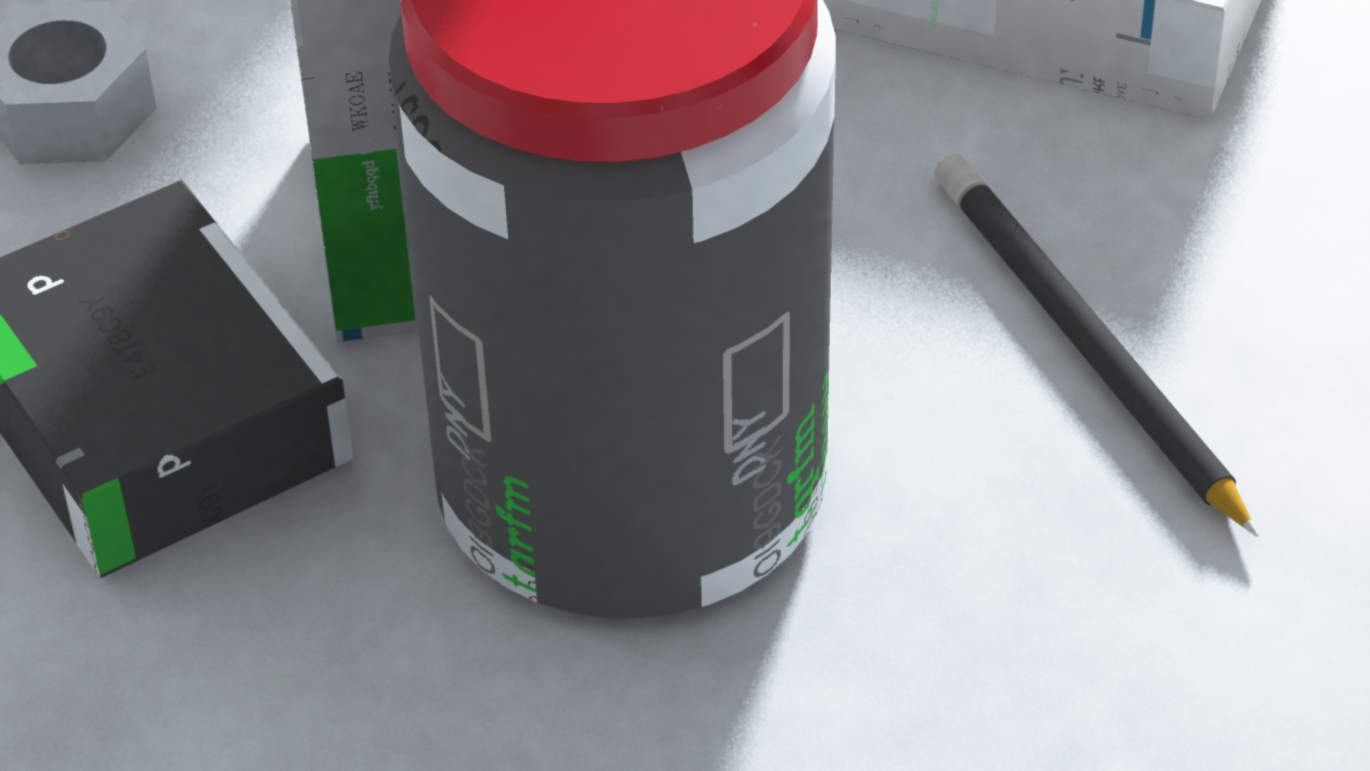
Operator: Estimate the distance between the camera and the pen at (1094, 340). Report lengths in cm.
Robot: approx. 76.3 cm
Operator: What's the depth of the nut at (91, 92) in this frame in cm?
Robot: approx. 81.1 cm
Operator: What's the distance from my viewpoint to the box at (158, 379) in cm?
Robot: approx. 73.2 cm
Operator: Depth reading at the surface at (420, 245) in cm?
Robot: approx. 66.3 cm
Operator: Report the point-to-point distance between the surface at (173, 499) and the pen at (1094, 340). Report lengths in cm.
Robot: approx. 21.6 cm
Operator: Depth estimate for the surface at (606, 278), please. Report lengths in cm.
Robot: approx. 63.5 cm
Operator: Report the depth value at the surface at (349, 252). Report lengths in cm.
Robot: approx. 75.7 cm
